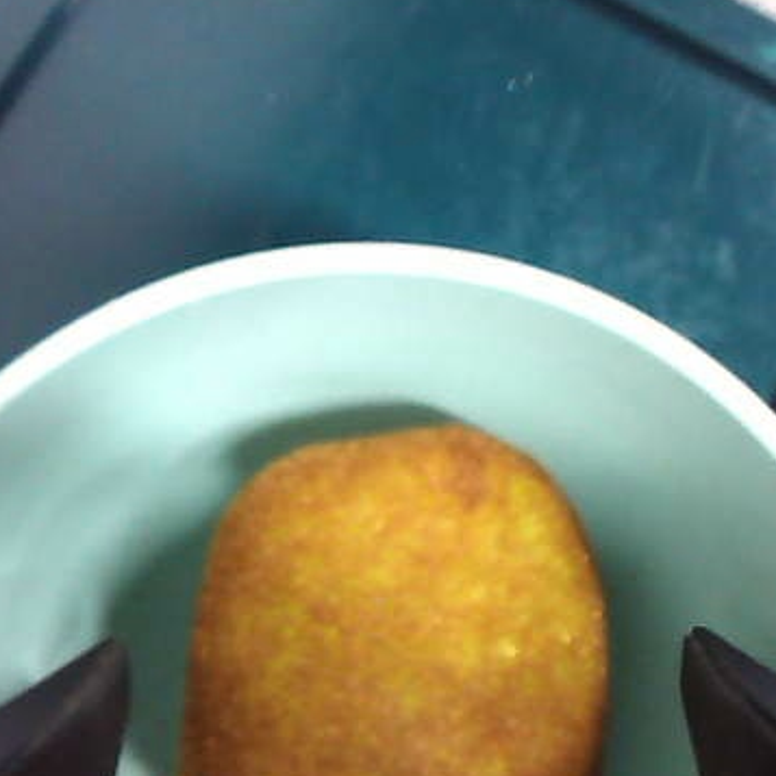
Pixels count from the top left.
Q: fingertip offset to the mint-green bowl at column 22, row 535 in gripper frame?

4.9 cm left, 1.5 cm up, 0.6 cm forward

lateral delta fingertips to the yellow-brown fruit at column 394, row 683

0.3 cm left

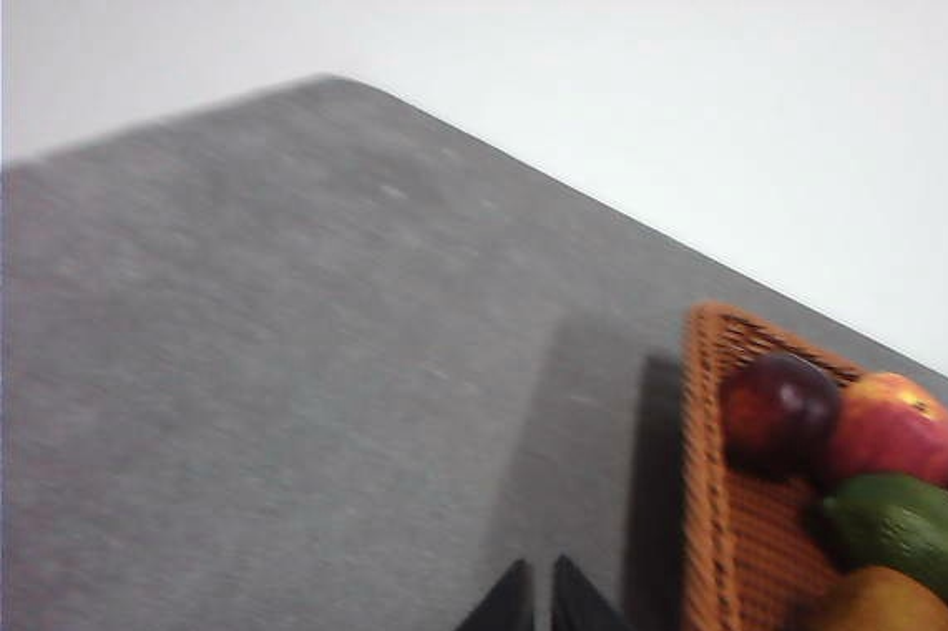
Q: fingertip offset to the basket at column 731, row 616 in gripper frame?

5.5 cm right, 6.9 cm down, 8.3 cm forward

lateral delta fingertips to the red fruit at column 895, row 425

17.6 cm right

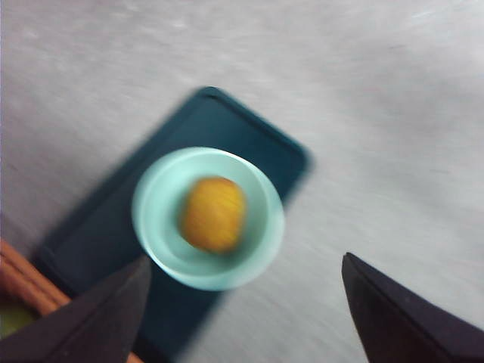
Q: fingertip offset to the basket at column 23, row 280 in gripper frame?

16.3 cm left, 8.3 cm down, 10.3 cm forward

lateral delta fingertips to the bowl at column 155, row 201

8.5 cm left

